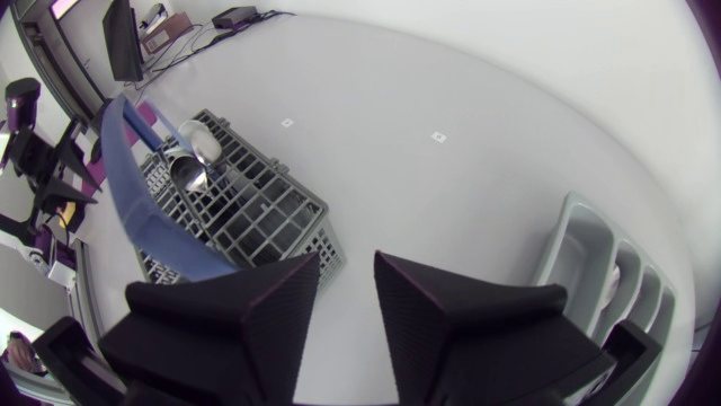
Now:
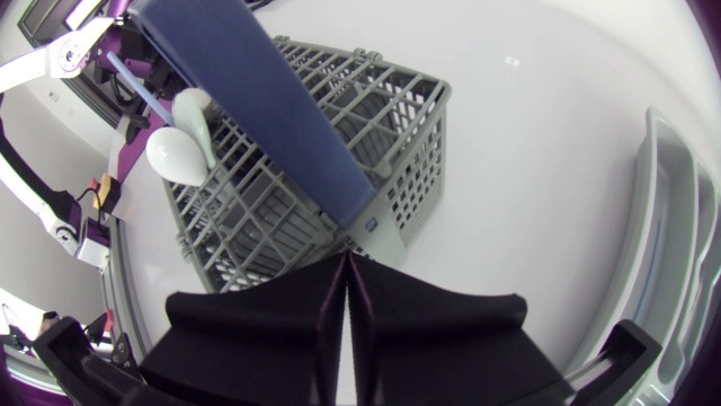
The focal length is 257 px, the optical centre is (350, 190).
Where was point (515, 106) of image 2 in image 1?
[426, 186]
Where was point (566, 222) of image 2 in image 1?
hidden
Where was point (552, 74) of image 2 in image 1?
[477, 150]
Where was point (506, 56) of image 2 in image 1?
[434, 130]
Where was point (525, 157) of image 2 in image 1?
[423, 238]
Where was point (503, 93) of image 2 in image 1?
[418, 171]
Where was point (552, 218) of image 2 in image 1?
hidden
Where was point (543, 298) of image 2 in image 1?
hidden
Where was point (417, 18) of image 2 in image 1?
[361, 78]
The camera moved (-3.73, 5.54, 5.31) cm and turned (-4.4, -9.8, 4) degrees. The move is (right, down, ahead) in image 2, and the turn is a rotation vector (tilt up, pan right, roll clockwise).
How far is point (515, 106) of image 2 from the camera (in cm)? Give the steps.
In image 1: (426, 186)
Lens distortion: too large to triangulate
Depth by eye ≈ 22.3 cm
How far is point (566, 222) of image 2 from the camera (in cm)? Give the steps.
In image 1: hidden, so can't triangulate
Depth by eye ≈ 15.8 cm
